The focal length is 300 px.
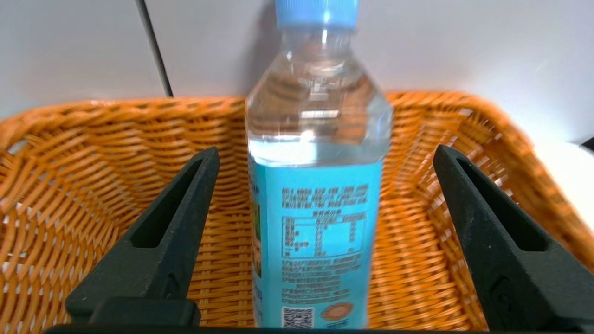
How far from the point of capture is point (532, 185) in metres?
0.17

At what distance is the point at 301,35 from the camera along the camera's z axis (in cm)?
12.0

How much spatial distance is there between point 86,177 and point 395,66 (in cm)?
19.4

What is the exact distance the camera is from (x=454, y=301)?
0.20 meters

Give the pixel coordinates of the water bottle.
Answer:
(319, 194)

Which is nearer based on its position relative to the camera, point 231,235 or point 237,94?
point 237,94

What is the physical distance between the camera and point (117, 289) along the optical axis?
0.06m

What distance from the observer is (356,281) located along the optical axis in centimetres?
13.5

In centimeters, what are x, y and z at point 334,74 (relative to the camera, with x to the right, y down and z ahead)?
(1.4, -3.8, 12.1)

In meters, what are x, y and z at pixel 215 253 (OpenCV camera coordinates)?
(-0.058, 0.058, 0.205)

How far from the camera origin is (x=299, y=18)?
11.7 centimetres

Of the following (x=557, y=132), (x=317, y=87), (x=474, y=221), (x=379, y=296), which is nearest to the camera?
(x=474, y=221)

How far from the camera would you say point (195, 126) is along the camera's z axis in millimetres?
174

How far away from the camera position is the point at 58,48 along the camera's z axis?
0.14 m

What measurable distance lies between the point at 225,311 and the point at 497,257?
0.16m

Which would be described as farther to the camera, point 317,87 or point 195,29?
point 195,29

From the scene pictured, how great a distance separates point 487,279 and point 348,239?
2.10 inches

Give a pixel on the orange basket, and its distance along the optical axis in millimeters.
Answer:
(83, 152), 164 millimeters

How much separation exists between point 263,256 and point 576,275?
101mm
